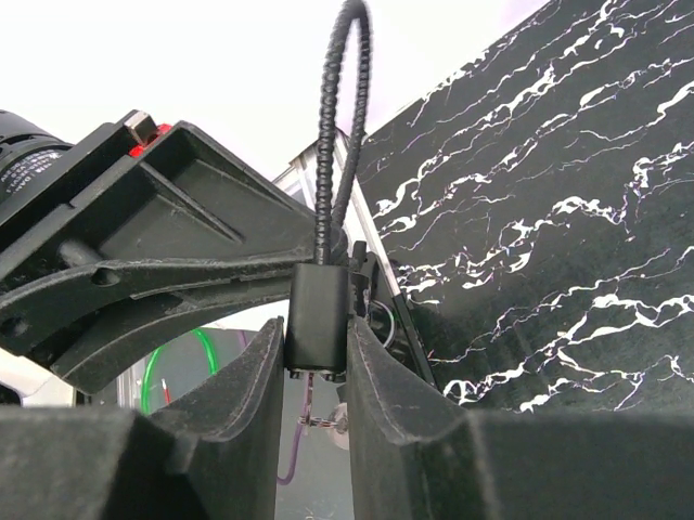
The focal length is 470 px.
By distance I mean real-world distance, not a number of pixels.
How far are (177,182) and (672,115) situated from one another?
0.489 metres

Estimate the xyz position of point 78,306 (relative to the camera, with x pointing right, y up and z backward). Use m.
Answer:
(-0.091, -0.016, -0.153)

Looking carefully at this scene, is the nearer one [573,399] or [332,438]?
[573,399]

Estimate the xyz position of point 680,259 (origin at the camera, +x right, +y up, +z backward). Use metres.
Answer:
(0.294, 0.000, -0.428)

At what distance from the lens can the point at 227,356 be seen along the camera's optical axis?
70.8 centimetres

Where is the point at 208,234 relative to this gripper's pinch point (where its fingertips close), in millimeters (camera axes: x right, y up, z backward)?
(-39, 30, -17)

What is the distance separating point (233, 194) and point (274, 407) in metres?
0.090

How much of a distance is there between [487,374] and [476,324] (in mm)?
54

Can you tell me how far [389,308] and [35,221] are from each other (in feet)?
1.439

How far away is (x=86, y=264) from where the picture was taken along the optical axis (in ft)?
0.490

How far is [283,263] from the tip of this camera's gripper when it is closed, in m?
0.025

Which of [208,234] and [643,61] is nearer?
[208,234]

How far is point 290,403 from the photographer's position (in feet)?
2.036

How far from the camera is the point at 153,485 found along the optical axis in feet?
0.139

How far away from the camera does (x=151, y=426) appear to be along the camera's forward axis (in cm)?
4.0

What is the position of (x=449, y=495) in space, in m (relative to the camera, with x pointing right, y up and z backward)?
(0.010, -0.024, -0.047)

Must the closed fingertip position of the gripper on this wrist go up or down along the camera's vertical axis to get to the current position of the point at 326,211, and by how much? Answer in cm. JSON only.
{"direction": "up", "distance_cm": 3.5}

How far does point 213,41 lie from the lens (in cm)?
57.9

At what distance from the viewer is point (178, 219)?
169mm

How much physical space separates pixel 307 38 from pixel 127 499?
2.092 feet

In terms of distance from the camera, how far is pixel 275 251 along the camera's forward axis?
16.0 centimetres

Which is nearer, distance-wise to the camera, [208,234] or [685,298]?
[208,234]

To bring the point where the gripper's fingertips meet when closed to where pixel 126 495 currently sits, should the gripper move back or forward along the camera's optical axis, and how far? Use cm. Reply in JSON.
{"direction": "back", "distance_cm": 11.2}

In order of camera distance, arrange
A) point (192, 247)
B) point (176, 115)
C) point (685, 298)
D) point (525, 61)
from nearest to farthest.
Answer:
point (192, 247) → point (685, 298) → point (525, 61) → point (176, 115)

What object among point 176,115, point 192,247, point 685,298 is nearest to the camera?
point 192,247

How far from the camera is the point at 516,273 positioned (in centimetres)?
50.5

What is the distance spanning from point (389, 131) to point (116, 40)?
369 millimetres
